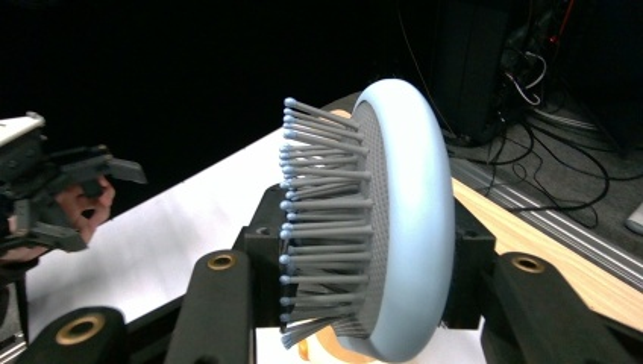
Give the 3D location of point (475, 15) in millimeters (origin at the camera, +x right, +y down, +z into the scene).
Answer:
(546, -588, 1158)

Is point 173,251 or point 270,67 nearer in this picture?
point 173,251

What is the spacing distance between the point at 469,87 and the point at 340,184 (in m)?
1.430

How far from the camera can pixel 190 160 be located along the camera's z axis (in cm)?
116.5

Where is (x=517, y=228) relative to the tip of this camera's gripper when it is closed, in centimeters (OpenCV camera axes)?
(25.6, 5.6, 32.8)

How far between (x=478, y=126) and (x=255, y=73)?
0.948 m

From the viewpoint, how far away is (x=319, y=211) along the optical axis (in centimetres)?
7.9

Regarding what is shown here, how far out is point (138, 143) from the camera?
1.035 metres

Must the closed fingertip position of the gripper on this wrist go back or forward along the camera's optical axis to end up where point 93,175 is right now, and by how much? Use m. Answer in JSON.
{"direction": "forward", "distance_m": 0.250}

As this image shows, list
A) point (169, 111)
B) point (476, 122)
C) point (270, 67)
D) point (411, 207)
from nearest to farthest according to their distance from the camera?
point (411, 207) < point (169, 111) < point (270, 67) < point (476, 122)

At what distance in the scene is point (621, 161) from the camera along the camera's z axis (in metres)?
1.318

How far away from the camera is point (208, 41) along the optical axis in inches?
39.89

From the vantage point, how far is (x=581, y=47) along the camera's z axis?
1329 mm

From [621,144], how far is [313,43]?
3.949 feet

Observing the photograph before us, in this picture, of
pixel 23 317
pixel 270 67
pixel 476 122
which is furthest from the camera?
pixel 476 122

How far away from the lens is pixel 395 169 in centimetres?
6.9

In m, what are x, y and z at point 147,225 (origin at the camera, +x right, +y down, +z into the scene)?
(-0.273, 0.068, 0.518)

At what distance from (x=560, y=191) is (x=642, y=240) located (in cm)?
27.5

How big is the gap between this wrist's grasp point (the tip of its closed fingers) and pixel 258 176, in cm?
46.0

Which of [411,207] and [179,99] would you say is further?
[179,99]

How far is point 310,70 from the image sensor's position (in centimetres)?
128.2

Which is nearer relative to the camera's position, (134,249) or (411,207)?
(411,207)

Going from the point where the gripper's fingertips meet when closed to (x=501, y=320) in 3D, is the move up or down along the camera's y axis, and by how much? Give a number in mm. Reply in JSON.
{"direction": "down", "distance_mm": 21}

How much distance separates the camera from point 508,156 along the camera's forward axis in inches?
56.33

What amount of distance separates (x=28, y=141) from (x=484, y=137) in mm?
1517

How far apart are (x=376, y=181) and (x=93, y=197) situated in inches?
16.39

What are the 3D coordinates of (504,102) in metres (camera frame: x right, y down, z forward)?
(0.782, -0.340, 1.399)
